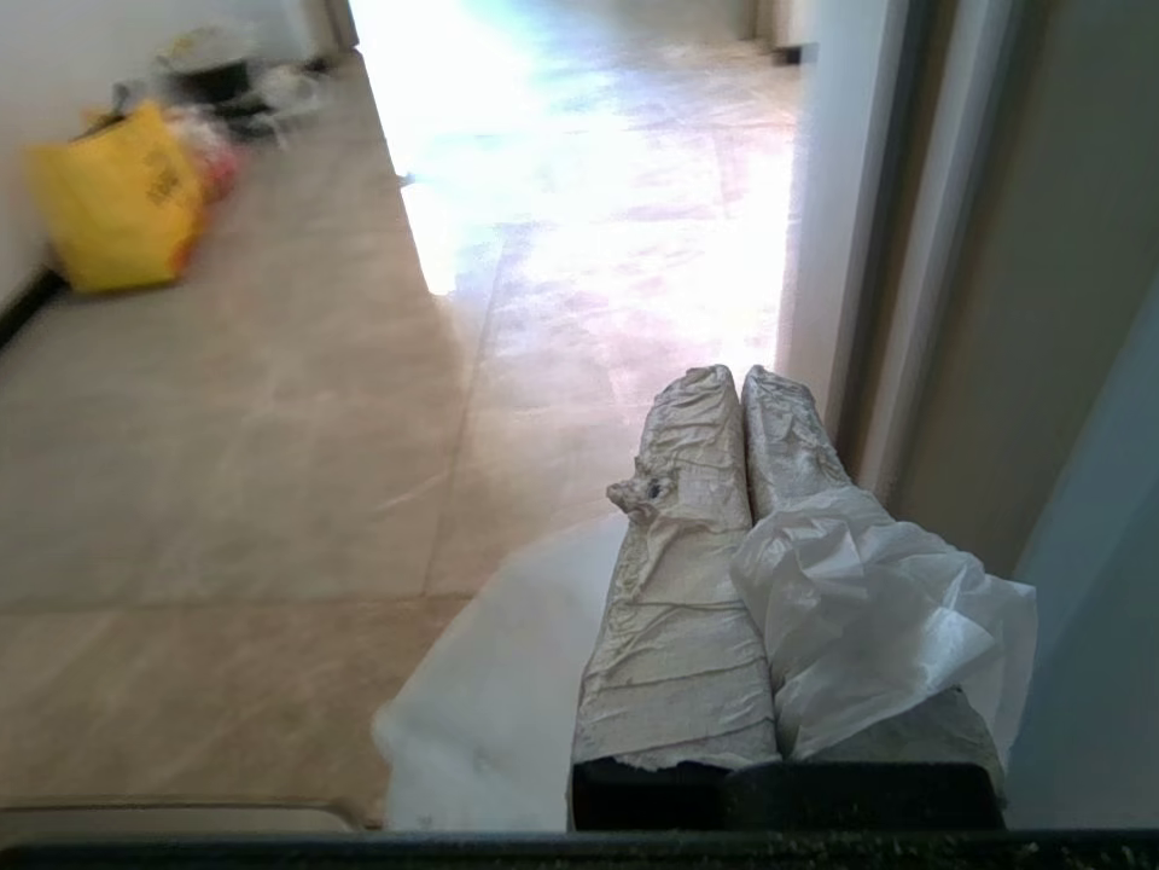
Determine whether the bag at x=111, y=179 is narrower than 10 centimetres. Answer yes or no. no
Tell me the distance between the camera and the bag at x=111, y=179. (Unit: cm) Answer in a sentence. The distance between the lens and the bag at x=111, y=179 is 123 centimetres.
